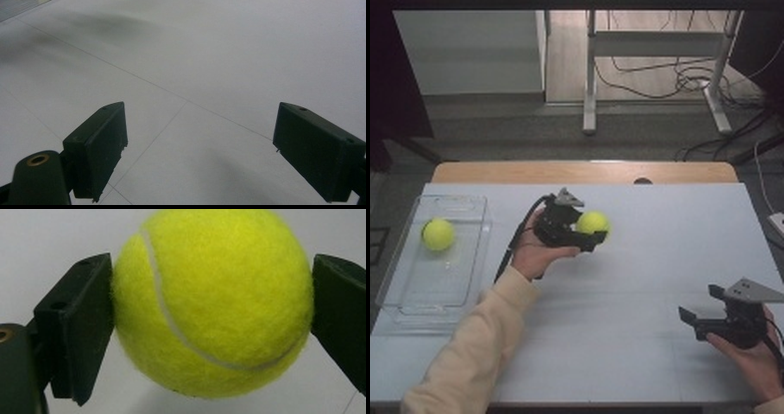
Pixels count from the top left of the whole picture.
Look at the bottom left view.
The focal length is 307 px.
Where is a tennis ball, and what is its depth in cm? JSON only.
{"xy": [212, 295], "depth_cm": 8.9}
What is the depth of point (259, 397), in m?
0.185
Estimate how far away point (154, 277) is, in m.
0.093
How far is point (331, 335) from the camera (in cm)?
9.8
